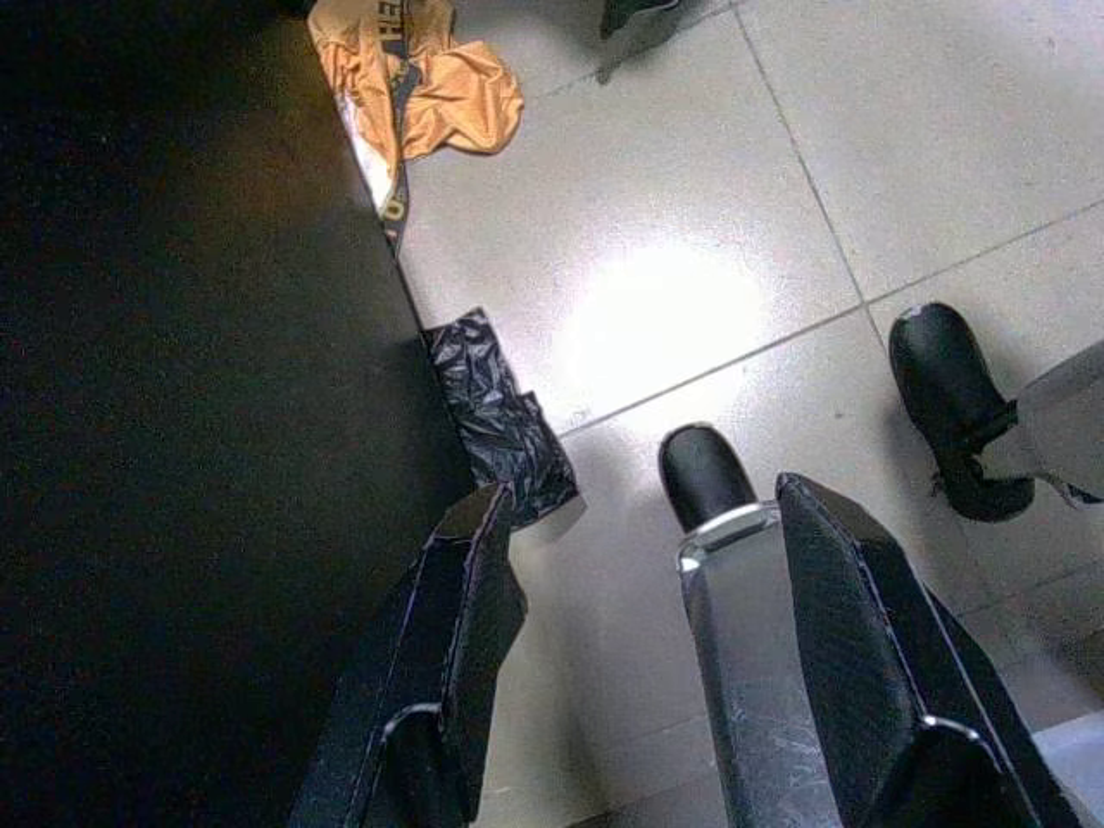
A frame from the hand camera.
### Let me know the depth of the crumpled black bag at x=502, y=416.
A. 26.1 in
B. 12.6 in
A.

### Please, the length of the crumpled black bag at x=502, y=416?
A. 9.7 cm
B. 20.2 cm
B.

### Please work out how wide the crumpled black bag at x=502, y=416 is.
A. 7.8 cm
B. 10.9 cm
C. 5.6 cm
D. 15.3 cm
A.

